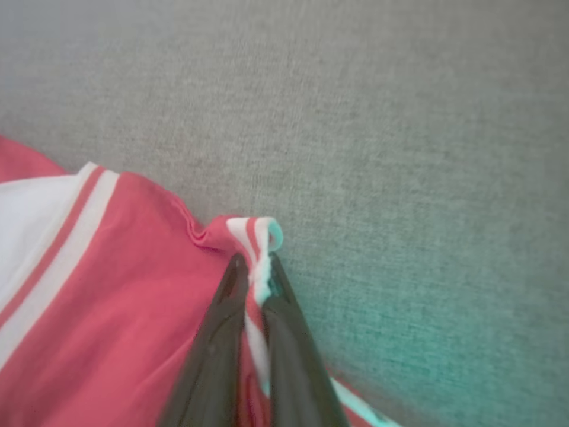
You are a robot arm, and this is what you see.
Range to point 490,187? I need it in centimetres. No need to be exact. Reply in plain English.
Close to 11 centimeters.
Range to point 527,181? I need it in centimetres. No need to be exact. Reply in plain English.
Close to 11 centimeters.
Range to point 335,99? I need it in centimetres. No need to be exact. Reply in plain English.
Close to 13 centimeters.
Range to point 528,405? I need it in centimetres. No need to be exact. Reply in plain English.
Close to 8 centimeters.
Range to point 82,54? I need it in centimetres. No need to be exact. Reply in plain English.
Close to 18 centimeters.
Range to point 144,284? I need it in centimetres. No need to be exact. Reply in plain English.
Close to 9 centimeters.
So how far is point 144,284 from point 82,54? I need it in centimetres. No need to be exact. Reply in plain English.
Around 17 centimeters.
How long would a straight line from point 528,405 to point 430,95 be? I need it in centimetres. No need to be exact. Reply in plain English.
Straight line: 11 centimeters.
